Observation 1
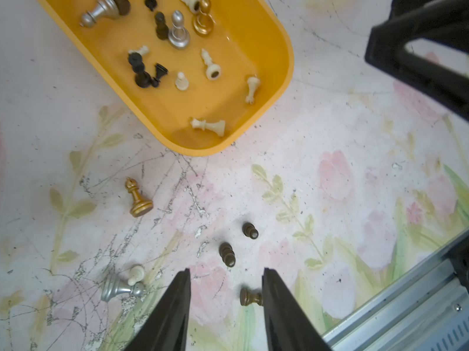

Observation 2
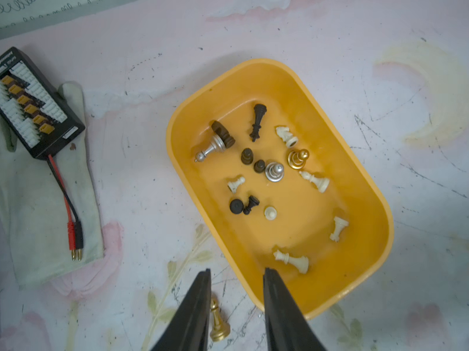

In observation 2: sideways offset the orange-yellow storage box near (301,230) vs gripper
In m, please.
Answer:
Taken left-right from the claw, the orange-yellow storage box near (301,230) is located 0.083m to the right.
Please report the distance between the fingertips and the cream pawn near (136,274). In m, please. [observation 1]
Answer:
The cream pawn near (136,274) sits 0.168m from the gripper's fingertips.
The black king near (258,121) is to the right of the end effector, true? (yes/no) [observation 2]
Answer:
Yes
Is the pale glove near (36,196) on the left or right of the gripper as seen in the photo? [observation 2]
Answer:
To grasp the pale glove near (36,196), the jaws have to slide left.
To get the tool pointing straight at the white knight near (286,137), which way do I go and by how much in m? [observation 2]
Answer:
Lining the jaws up with the white knight near (286,137) requires a translation of 0.065m to the right and 0.006m up.
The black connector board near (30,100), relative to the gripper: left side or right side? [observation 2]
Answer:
To bring the tool in line with the black connector board near (30,100), nudge it left.
